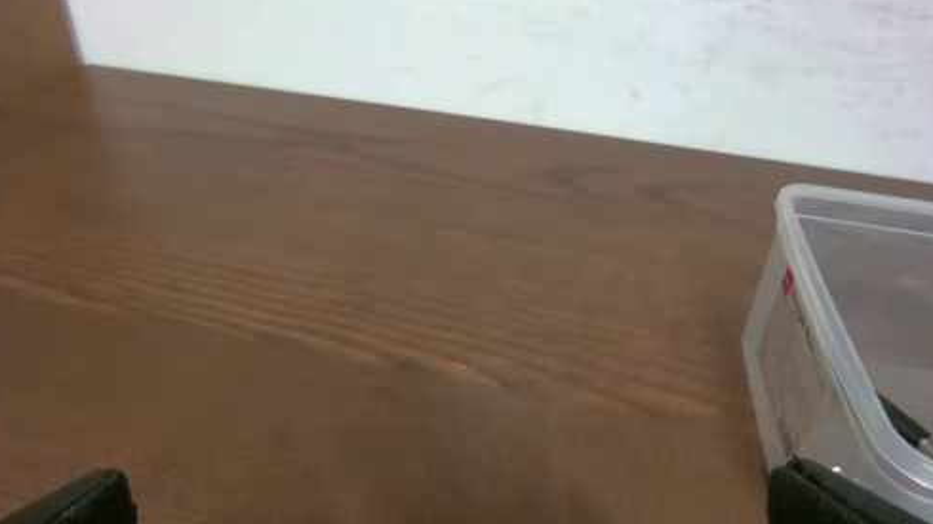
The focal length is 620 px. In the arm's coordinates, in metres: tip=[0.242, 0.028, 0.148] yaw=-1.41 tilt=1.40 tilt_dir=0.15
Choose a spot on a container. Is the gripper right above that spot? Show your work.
Container: pixel (913, 288)
Where the gripper would land: below the image
Gap right in the image ≈ 0.255 m
Gap up in the image ≈ 0.217 m
Image right, in the arm's axes = (cos(yaw), sin(yaw)) = (cos(-1.41), sin(-1.41)) = (0.160, -0.987)
Image up, in the arm's axes = (-sin(yaw), cos(yaw)) = (0.987, 0.160)
Move = gap right × image right + gap up × image up = 0.255 × (0.160, -0.987) + 0.217 × (0.987, 0.160) = (0.255, -0.217) m
Target = tip + move = (0.242, 0.028) + (0.255, -0.217) = (0.497, -0.189) m
Distance to move = √(0.255² + (-0.217)²) = 0.335 m
Lined up (within 0.02 m)? 0.335 ≥ 0.02, so no
